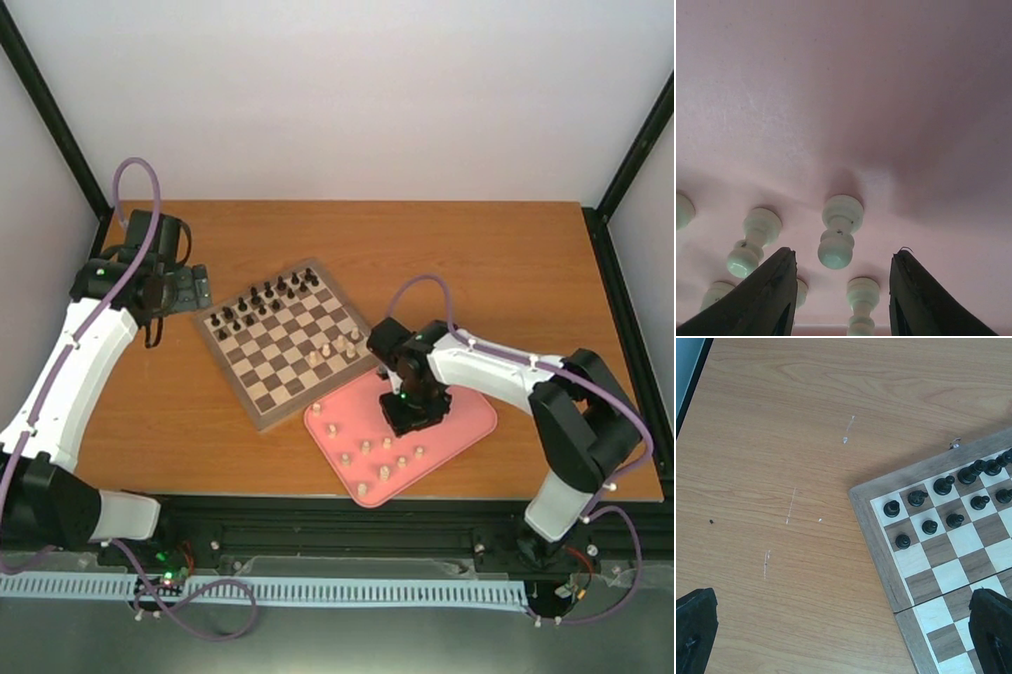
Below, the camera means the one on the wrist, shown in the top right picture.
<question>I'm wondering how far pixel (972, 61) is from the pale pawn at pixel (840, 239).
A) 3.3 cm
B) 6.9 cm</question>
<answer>B</answer>
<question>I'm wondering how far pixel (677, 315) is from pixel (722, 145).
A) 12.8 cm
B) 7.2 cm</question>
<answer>A</answer>
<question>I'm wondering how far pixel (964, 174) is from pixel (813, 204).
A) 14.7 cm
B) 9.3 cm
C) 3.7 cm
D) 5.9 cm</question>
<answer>D</answer>
